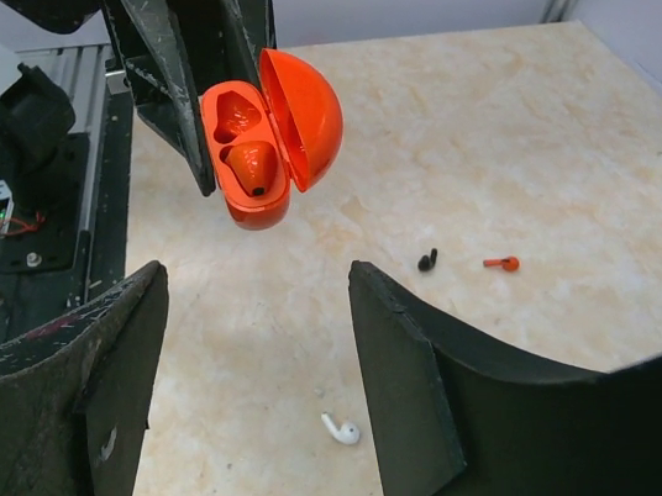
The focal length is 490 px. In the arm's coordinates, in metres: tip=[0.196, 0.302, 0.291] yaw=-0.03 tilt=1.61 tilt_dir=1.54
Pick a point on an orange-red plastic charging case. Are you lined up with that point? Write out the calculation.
Orange-red plastic charging case: at (272, 137)
Where the gripper would land, going straight down: (257, 484)
Offset right in the picture: about 0.003 m
Offset up in the picture: about 0.028 m
Picture right, in the arm's axes = (cos(yaw), sin(yaw)) = (cos(-0.03), sin(-0.03)) = (1.000, -0.030)
Picture up, in the arm's axes = (-sin(yaw), cos(yaw)) = (0.030, 1.000)
Move = offset right * picture right + offset up * picture up = 0.003 * (1.000, -0.030) + 0.028 * (0.030, 1.000) = (0.004, 0.028) m
Goal = tip + move = (0.196, 0.302) + (0.004, 0.028) = (0.200, 0.330) m
Distance to move = sqrt(0.004^2 + 0.028^2) = 0.028 m
Lined up (within 0.02 m)? 0.028 >= 0.02, so no
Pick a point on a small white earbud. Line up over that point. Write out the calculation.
Small white earbud: at (346, 433)
Where the gripper would land, going straight down: (257, 484)
Offset right in the picture: about 0.069 m
Offset up in the picture: about 0.034 m
Picture right, in the arm's axes = (cos(yaw), sin(yaw)) = (cos(-0.03), sin(-0.03)) = (1.000, -0.030)
Picture up, in the arm's axes = (-sin(yaw), cos(yaw)) = (0.030, 1.000)
Move = offset right * picture right + offset up * picture up = 0.069 * (1.000, -0.030) + 0.034 * (0.030, 1.000) = (0.070, 0.032) m
Goal = tip + move = (0.196, 0.302) + (0.070, 0.032) = (0.266, 0.334) m
Distance to move = sqrt(0.070^2 + 0.032^2) = 0.077 m
Lined up before moving (within 0.02 m)? 0.077 >= 0.02, so no
